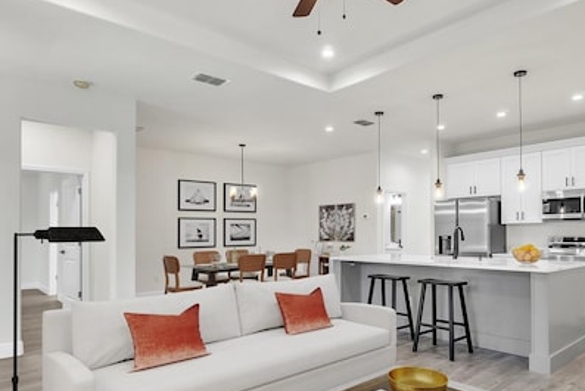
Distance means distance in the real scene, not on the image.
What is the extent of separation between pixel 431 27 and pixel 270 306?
2.75m

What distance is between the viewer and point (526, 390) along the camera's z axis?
3114mm

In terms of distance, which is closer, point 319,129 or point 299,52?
point 299,52

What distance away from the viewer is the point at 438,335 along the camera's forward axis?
15.4ft

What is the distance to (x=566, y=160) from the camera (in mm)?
5883

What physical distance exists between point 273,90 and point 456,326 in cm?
332

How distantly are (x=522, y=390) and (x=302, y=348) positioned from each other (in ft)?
5.80

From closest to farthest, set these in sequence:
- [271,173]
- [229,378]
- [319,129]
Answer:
[229,378], [319,129], [271,173]

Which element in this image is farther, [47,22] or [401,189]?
[401,189]

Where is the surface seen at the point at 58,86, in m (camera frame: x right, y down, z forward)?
(-2.46, -1.12, 4.99)

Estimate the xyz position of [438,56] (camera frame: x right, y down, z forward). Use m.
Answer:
(1.32, -1.23, 3.94)

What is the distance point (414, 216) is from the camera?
27.4 ft

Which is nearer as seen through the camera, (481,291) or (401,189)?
(481,291)

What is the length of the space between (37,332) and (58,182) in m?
3.70

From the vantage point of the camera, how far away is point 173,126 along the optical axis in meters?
6.77

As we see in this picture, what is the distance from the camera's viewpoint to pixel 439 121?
20.2 feet

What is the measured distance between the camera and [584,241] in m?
5.64

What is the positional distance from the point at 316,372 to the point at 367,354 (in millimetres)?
566

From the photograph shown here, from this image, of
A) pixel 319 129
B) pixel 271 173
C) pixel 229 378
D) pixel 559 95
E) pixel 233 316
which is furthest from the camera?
pixel 271 173

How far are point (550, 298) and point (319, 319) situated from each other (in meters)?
2.06

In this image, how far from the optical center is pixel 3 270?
15.0 feet

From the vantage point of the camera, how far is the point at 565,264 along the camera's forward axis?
405 cm

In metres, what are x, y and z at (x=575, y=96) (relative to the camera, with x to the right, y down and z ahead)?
(3.35, -1.16, 5.01)
